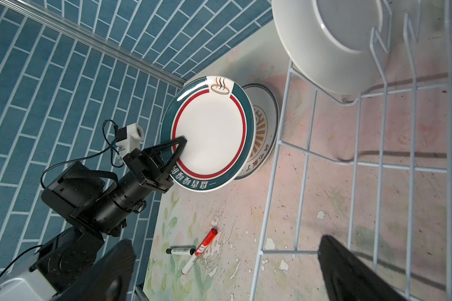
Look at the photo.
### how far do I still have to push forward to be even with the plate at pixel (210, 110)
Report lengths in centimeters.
29.6 centimeters

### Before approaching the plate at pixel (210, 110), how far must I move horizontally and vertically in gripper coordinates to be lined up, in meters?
Left by 0.021 meters, then down by 0.043 meters

